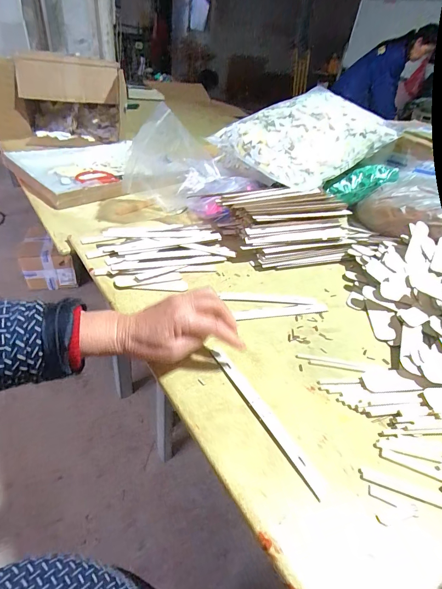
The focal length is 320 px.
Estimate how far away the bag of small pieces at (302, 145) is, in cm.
73.1
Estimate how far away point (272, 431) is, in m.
0.35
